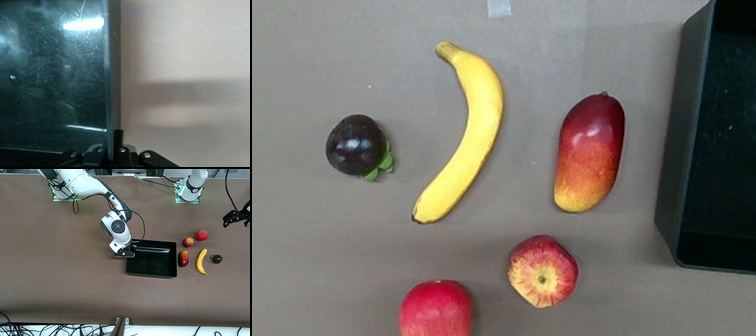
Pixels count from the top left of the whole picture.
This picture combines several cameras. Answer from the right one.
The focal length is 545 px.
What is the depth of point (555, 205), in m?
0.584
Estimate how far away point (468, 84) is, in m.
0.547
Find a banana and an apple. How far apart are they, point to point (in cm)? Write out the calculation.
Banana: pixel (482, 123), depth ~ 54.3 cm
Apple: pixel (541, 272), depth ~ 53.2 cm
Gap across the image ~ 15.7 cm
Depth gap = 54.3 - 53.2 = 1.1 cm
Straight-line distance = sqrt(gap across the image**2 + depth gap**2) = sqrt(15.7**2 + 1.1**2) = 15.7 cm
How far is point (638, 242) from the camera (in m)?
0.583
